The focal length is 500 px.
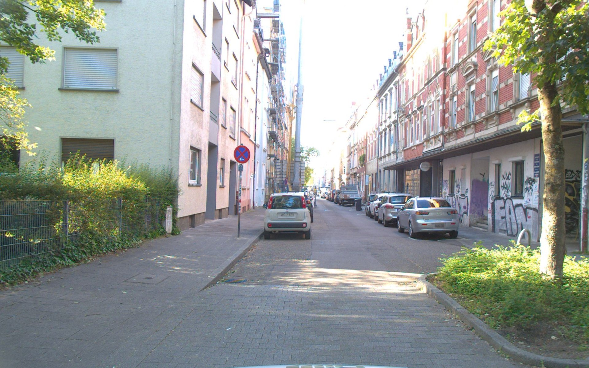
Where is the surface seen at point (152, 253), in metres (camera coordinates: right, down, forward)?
(-3.23, 1.51, 10.86)

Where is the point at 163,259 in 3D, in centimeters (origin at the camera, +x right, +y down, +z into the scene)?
(-278, 155, 1019)

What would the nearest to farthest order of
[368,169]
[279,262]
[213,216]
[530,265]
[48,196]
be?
[530,265], [48,196], [279,262], [213,216], [368,169]

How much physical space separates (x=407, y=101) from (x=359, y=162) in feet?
108

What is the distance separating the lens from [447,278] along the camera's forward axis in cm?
789

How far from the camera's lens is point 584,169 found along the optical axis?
14.1m

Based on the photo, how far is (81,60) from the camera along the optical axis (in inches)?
626

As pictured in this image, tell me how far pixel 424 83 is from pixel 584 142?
2123 centimetres

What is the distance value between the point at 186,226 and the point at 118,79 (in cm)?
511

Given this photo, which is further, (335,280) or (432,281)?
(335,280)

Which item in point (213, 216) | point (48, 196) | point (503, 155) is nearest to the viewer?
point (48, 196)

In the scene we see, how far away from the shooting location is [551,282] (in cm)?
702

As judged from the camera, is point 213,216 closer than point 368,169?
Yes

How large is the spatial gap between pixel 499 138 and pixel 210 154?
12257 mm

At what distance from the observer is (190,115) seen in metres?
16.8

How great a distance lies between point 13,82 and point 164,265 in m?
5.89

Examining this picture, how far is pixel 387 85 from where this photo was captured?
49.7 metres

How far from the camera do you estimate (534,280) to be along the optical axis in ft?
23.3

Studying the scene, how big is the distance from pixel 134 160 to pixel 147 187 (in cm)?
370

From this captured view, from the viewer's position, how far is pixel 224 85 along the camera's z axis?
935 inches

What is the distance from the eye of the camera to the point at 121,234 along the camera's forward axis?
443 inches

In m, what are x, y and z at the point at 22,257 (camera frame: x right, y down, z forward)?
(-4.18, 1.10, 7.46)

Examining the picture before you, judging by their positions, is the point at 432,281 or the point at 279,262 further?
the point at 279,262
